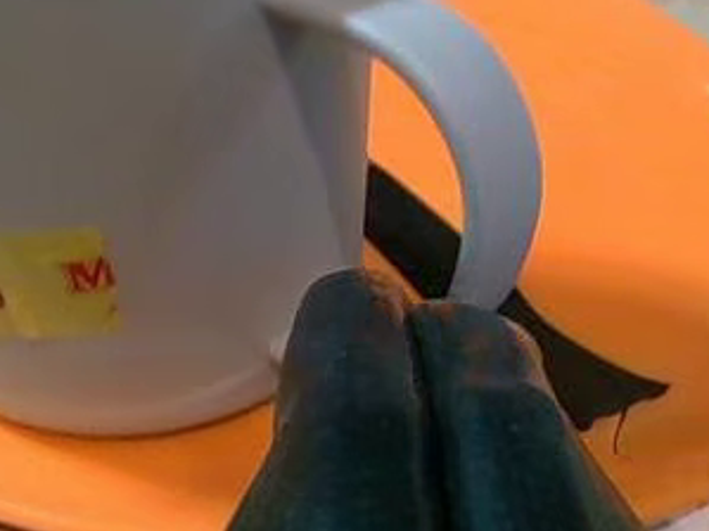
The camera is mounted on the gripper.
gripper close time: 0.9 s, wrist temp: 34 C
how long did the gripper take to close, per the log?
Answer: 0.9 s
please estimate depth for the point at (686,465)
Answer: 5.2 in
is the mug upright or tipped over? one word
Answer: Upright
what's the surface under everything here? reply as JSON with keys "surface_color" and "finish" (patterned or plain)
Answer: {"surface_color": "orange", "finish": "mostly plain"}
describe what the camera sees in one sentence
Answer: A pale mug with a yellow sticker sits on an orange surface with a black strip behind its handle, and two dark gripper fingers reach in from the bottom.
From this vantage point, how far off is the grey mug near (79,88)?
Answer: 4.6 in
